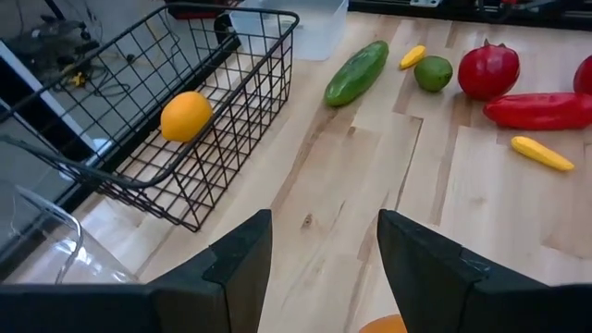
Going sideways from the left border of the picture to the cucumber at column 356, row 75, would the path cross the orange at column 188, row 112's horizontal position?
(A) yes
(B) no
(A) yes
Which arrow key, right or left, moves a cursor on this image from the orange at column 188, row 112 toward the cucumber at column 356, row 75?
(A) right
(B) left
(A) right
